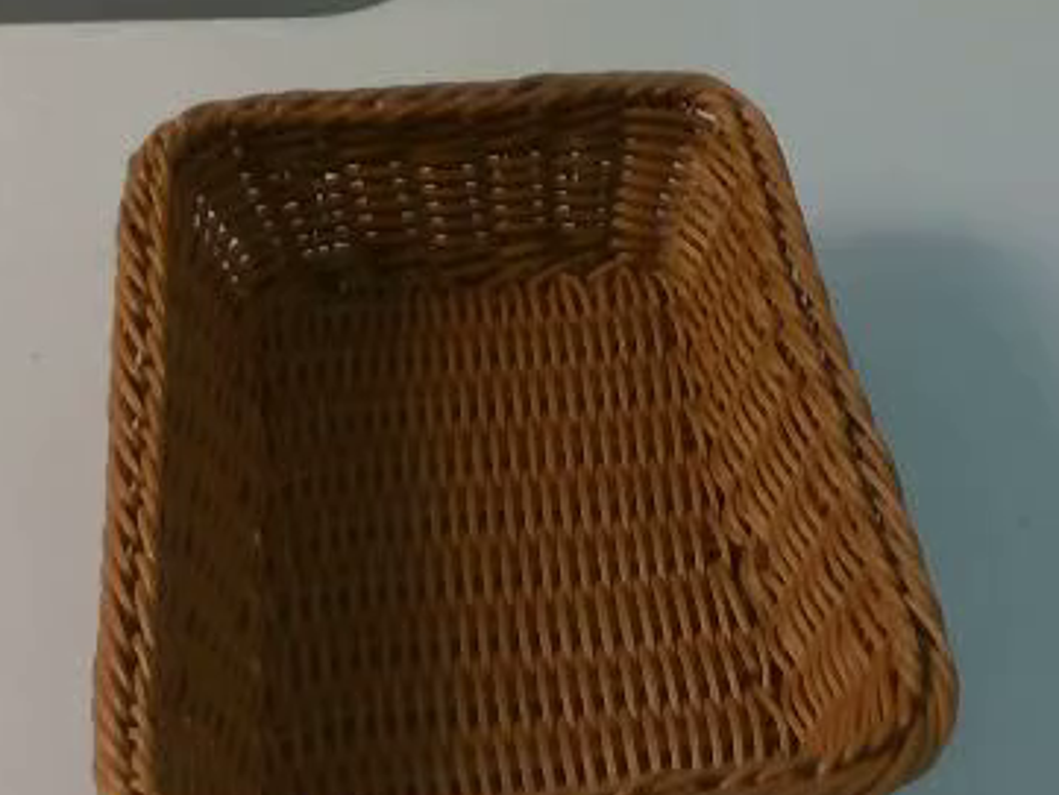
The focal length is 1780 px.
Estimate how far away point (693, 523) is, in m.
0.518
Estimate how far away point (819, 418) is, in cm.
46.3
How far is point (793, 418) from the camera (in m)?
0.481
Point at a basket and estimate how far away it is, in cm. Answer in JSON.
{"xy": [494, 488], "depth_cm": 53.0}
